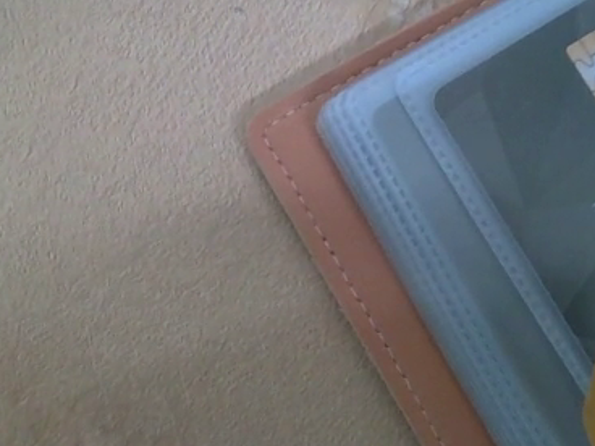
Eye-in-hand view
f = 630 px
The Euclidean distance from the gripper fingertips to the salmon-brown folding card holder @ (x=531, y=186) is 5 centimetres.
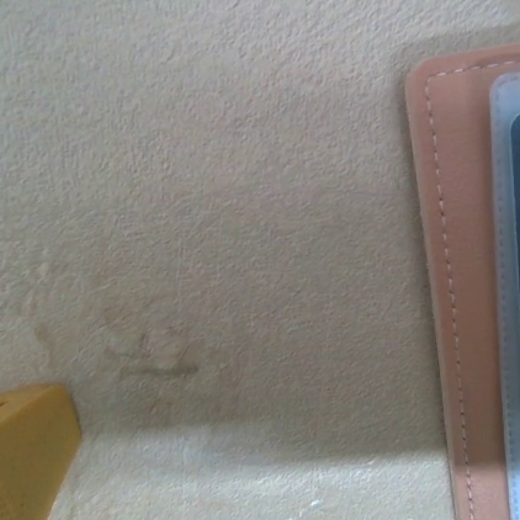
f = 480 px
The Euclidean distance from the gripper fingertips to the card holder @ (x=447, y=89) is 6 centimetres.
